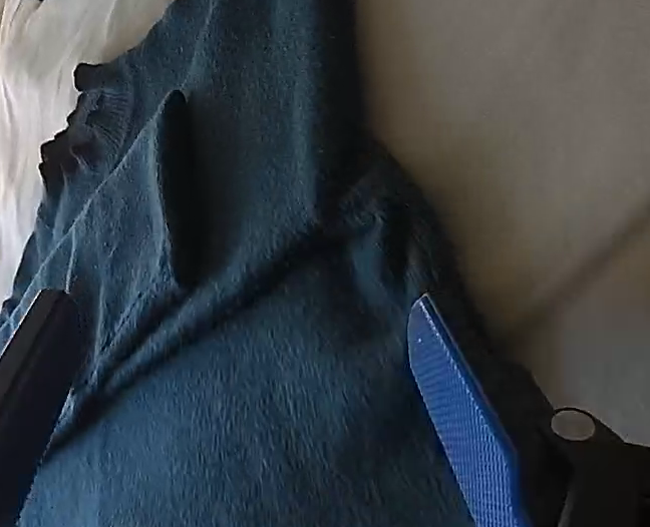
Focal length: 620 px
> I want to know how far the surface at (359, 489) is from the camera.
Approx. 17.0cm
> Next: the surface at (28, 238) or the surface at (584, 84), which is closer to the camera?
The surface at (584, 84)
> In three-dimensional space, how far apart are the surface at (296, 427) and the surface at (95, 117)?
Approx. 29.5cm
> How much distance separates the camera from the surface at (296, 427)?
Approx. 19.6cm
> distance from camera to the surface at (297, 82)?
Approx. 20.5cm
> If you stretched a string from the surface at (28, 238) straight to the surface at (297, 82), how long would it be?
Approx. 41.3cm
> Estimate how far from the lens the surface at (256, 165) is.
Approx. 22.0cm
